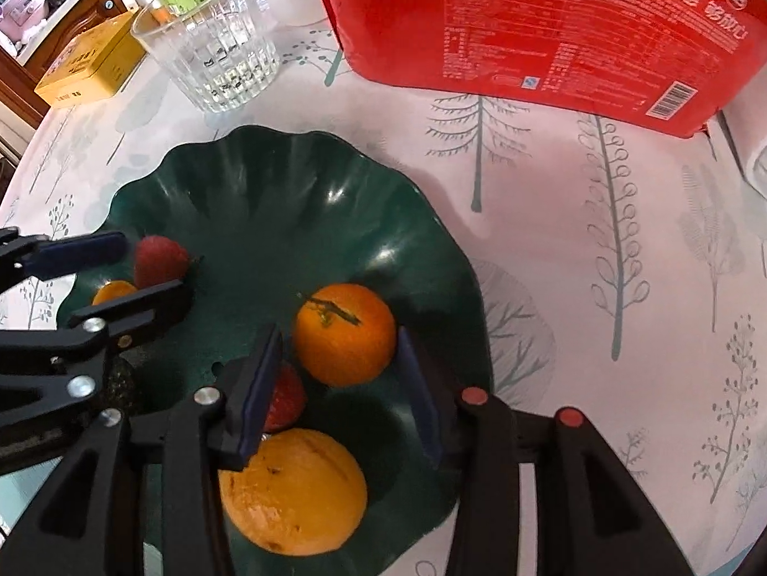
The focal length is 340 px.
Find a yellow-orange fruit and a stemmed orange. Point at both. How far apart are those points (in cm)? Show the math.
Yellow-orange fruit: at (293, 491), depth ≈ 8.7 cm
Stemmed orange: at (344, 334), depth ≈ 10.3 cm
Difference across the image ≈ 5.4 cm
Depth difference = 10.3 - 8.7 = 1.6 cm
Distance = sqrt(difference across the image^2 + depth difference^2) = sqrt(5.4^2 + 1.6^2) = 5.6 cm
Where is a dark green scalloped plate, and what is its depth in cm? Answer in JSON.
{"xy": [282, 193], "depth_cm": 16.8}
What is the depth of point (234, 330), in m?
0.16
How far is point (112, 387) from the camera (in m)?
0.12
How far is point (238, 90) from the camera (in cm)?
21.0
